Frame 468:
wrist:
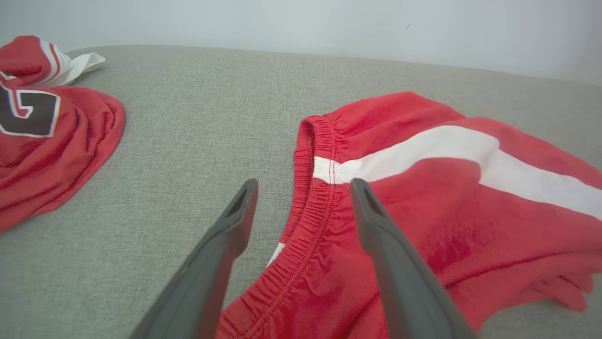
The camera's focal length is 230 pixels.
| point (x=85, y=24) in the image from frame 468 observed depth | 16.2 inches |
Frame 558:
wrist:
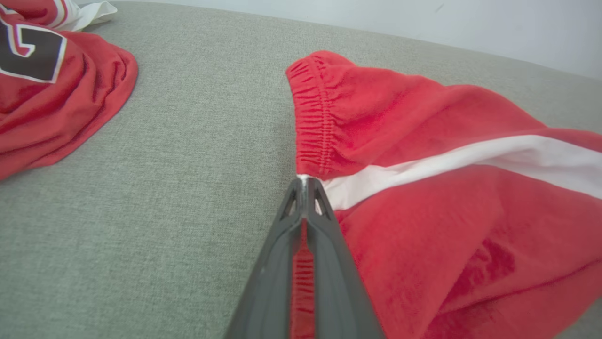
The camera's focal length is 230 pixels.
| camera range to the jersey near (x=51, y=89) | 6.2 inches |
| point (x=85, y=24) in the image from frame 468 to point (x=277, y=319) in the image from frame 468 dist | 24.4 inches |
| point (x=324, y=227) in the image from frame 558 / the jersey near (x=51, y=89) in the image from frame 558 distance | 8.8 inches |
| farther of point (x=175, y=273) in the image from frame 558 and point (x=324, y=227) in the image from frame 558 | Point (x=175, y=273) in the image from frame 558 |
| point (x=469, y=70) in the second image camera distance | 10.7 inches |
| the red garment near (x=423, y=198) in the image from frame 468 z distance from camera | 6.0 inches |
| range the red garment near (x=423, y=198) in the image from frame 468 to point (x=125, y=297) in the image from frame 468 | 8.3 inches |
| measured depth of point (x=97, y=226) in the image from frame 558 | 5.3 inches |
